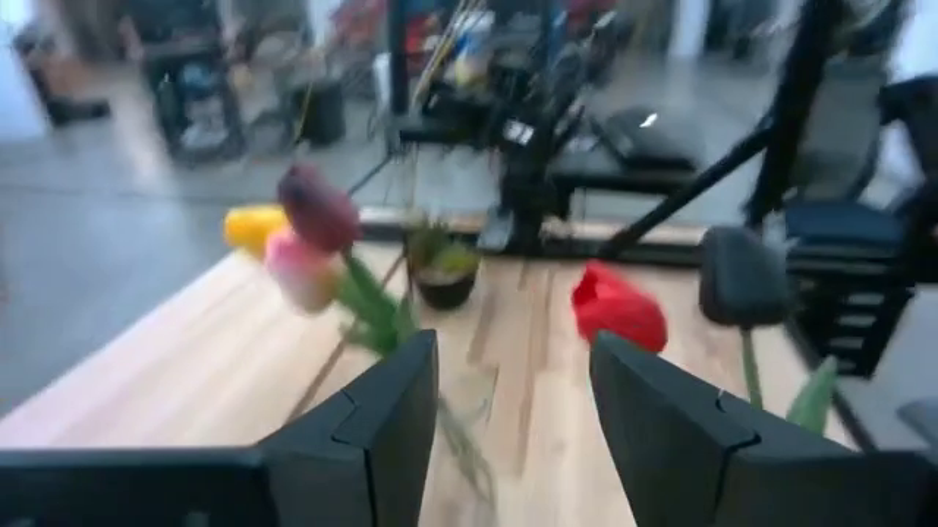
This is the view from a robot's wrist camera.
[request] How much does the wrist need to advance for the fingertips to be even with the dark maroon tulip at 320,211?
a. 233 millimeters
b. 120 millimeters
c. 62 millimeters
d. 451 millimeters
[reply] b
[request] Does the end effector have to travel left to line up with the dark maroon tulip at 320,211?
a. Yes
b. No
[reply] a
